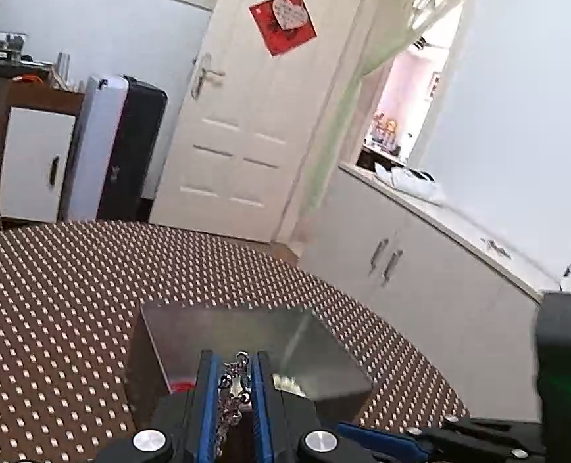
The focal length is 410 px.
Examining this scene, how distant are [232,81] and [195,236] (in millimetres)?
1800

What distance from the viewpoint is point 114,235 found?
1.536ft

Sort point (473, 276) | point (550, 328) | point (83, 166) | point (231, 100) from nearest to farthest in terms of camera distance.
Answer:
point (550, 328) < point (473, 276) < point (83, 166) < point (231, 100)

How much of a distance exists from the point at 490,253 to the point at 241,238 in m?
1.805

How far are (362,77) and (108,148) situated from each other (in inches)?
64.90

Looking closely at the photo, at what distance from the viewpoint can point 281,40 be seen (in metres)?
2.143

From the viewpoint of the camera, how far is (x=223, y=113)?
2.195 metres

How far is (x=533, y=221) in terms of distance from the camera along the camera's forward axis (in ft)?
4.264

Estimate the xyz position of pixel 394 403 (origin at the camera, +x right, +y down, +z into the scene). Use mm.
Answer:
(112, 167, 364)

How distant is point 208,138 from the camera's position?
87.35 inches

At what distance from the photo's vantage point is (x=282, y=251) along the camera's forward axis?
2.705 meters

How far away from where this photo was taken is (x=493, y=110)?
1.478 meters

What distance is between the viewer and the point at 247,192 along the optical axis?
8.143 feet

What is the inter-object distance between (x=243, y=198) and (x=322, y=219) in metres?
1.038

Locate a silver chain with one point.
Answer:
(233, 398)

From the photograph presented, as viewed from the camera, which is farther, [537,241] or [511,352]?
[537,241]

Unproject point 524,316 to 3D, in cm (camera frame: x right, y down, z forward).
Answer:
(59.5, 19.2, 85.2)

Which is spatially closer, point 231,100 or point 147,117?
point 147,117
